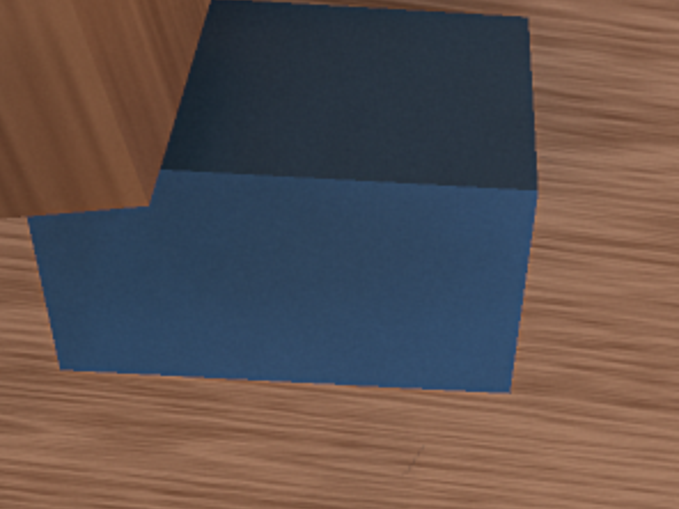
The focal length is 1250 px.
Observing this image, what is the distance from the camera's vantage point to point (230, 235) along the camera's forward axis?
135 millimetres

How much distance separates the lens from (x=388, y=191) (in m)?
0.13

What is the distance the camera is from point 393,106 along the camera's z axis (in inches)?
5.42

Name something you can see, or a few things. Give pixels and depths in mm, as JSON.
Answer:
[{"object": "block", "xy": [320, 209], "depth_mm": 132}]

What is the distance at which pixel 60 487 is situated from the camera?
0.23 m

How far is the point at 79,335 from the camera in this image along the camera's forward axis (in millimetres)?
148

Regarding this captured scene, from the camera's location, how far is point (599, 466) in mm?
211
